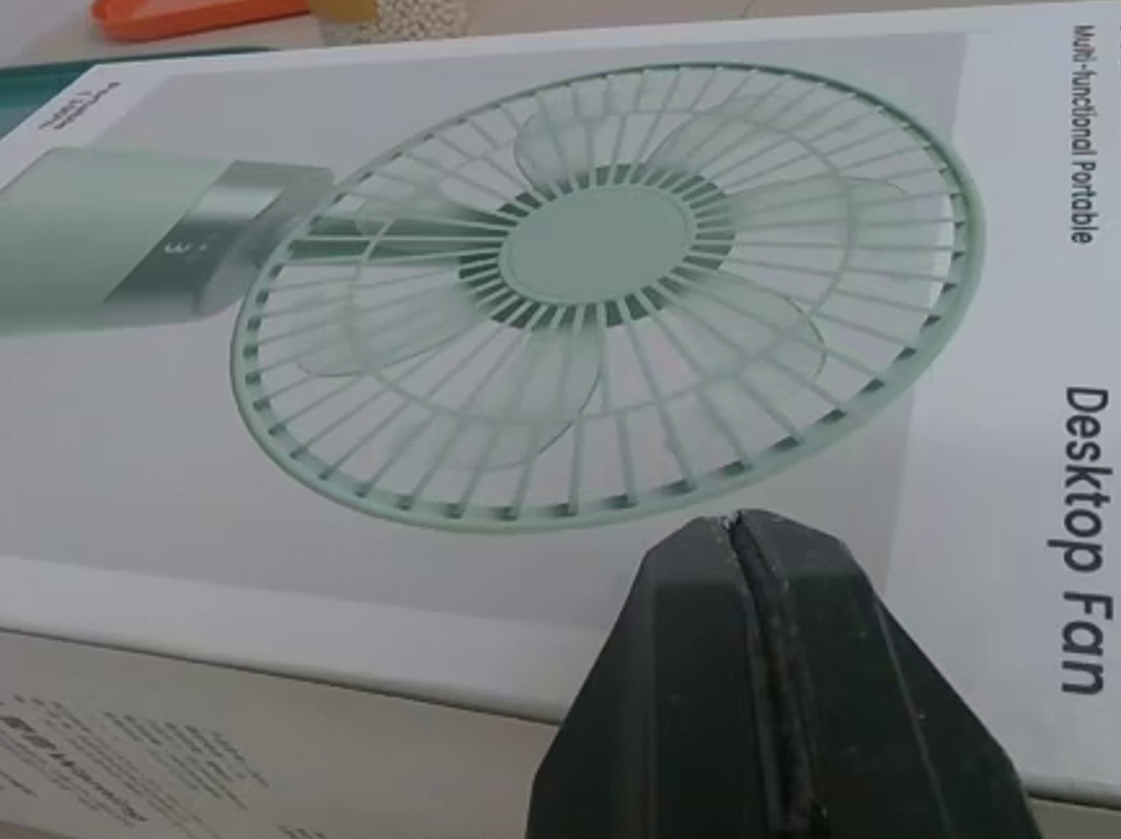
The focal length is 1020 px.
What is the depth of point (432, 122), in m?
0.186
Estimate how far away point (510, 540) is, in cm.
11.3
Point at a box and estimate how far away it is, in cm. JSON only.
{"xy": [300, 383], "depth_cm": 14.0}
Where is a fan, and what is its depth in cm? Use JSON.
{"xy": [621, 293], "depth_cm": 14.2}
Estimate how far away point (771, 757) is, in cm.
6.5
